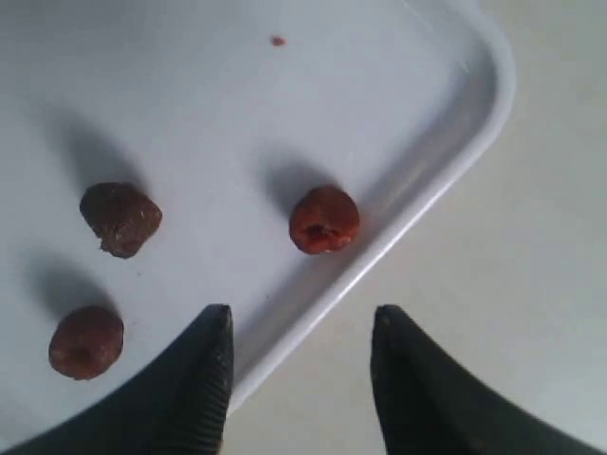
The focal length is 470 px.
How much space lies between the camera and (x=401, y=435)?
0.093m

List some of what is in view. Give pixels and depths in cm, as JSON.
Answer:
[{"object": "date", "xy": [325, 219], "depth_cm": 16.6}]

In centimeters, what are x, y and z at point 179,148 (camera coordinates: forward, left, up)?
(18.3, 4.8, 2.4)

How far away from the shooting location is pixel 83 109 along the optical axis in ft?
0.600

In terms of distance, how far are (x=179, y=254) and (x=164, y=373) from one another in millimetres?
110

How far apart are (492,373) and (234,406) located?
107mm

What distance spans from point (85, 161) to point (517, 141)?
16.5 centimetres

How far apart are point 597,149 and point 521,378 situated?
0.093 metres

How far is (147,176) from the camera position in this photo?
18.6 cm

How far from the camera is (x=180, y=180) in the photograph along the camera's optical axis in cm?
18.5

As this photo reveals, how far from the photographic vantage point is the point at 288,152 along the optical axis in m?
0.180

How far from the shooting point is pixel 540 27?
0.548ft

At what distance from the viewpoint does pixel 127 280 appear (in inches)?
7.60

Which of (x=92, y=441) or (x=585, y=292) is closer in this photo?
(x=92, y=441)

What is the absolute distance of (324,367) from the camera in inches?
7.59

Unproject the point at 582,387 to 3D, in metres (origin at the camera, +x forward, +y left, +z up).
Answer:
(0.187, -0.111, -0.071)

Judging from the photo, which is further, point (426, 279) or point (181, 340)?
point (426, 279)

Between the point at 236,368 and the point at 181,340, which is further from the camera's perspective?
the point at 236,368
